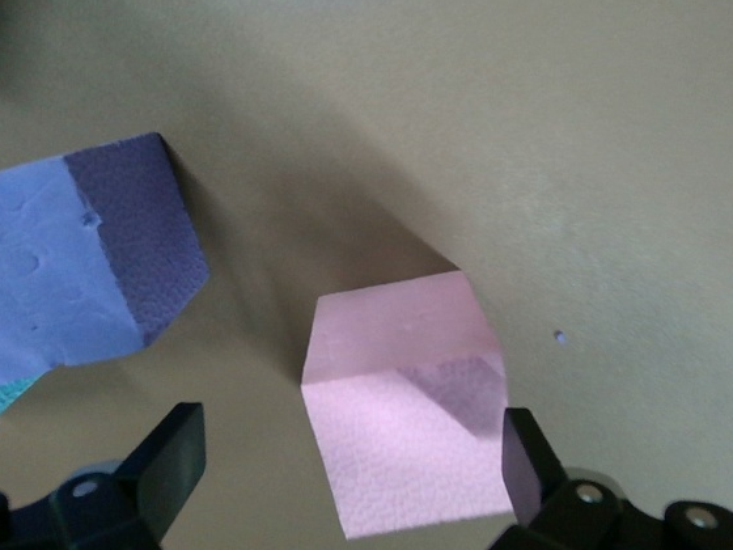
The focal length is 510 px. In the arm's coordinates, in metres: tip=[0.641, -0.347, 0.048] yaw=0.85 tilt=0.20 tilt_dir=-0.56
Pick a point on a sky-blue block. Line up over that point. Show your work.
Sky-blue block: at (84, 261)
Spot straight below the gripper: (354, 433)
Error right in the picture: about -0.072 m
Error up in the picture: about 0.063 m
Picture right, in the arm's axes = (cos(yaw), sin(yaw)) = (cos(0.85), sin(0.85)) = (0.660, 0.751)
Picture up, in the arm's axes = (-sin(yaw), cos(yaw)) = (-0.751, 0.660)
Move = error right * picture right + error up * picture up = -0.072 * (0.660, 0.751) + 0.063 * (-0.751, 0.660) = (-0.095, -0.012) m
Target = tip + move = (0.641, -0.347) + (-0.095, -0.012) = (0.546, -0.359) m
Distance to move = sqrt((-0.095)^2 + (-0.012)^2) = 0.096 m
Already lined up (within 0.02 m)? 0.096 >= 0.02, so no
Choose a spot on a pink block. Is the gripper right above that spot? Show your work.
Pink block: at (403, 386)
Spot straight below the gripper: (354, 433)
Error right in the picture: about 0.015 m
Error up in the picture: about 0.024 m
Picture right, in the arm's axes = (cos(yaw), sin(yaw)) = (cos(0.85), sin(0.85)) = (0.660, 0.751)
Picture up, in the arm's axes = (-sin(yaw), cos(yaw)) = (-0.751, 0.660)
Move = error right * picture right + error up * picture up = 0.015 * (0.660, 0.751) + 0.024 * (-0.751, 0.660) = (-0.008, 0.027) m
Target = tip + move = (0.641, -0.347) + (-0.008, 0.027) = (0.633, -0.320) m
Distance to move = sqrt((-0.008)^2 + 0.027^2) = 0.028 m
Lined up (within 0.02 m)? 0.028 >= 0.02, so no
